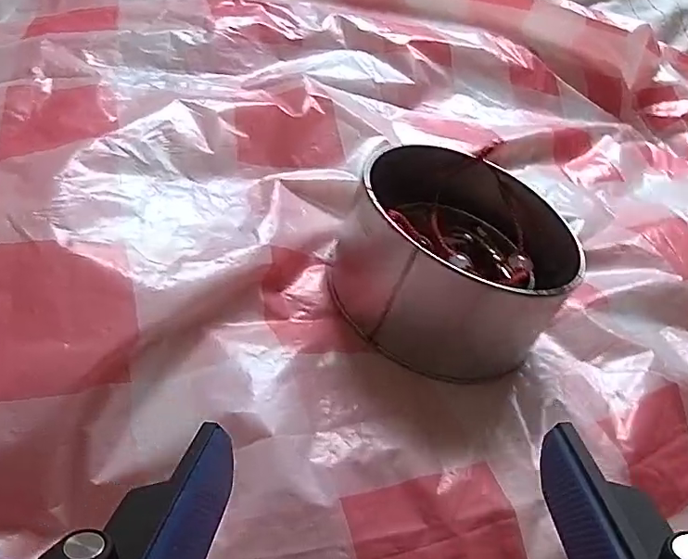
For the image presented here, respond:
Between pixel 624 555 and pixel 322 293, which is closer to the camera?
pixel 624 555

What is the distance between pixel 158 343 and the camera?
18.2 cm

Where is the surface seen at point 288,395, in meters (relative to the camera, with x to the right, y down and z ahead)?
(-0.018, 0.038, 0.186)

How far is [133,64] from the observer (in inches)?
10.69

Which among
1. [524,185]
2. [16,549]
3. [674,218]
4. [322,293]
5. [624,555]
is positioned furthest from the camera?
[674,218]

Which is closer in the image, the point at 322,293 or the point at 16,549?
the point at 16,549

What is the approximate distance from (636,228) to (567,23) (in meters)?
0.244

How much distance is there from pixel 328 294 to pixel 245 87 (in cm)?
13.2

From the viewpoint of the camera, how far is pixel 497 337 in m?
0.207

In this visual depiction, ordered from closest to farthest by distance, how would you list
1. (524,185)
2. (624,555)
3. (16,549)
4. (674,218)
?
1. (624,555)
2. (16,549)
3. (524,185)
4. (674,218)

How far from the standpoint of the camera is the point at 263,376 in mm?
189

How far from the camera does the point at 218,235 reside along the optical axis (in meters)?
0.217

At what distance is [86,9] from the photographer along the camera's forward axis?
0.999 ft

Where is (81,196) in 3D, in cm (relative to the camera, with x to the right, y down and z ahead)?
(-9.9, -3.1, 19.7)

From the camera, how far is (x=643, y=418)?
8.40 inches

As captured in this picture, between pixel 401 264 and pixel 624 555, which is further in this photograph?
pixel 401 264

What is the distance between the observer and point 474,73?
0.389 meters

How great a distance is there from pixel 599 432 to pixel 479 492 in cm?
6.3

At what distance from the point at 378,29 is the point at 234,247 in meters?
0.229

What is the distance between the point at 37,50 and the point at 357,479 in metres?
0.260

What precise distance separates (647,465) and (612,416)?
0.026m

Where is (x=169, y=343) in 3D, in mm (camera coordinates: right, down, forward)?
(-59, 21, 185)

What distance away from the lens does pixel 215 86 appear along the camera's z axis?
28.1 cm
